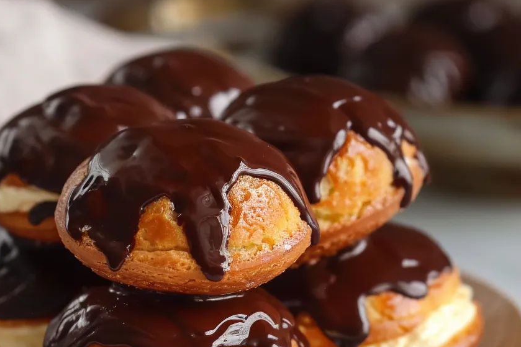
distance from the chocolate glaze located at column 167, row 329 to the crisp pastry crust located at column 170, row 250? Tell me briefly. About 2.3 centimeters apart.
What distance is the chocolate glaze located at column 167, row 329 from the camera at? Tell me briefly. About 38.0 centimeters from the camera.
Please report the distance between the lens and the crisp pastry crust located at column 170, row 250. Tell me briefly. Around 37.3 centimeters.
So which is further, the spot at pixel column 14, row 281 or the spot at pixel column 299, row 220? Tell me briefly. The more distant is the spot at pixel column 14, row 281.
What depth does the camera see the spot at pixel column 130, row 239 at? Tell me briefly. I'd estimate 37.3 centimeters.
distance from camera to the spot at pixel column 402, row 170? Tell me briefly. The spot at pixel column 402, row 170 sits about 42.6 centimeters away.
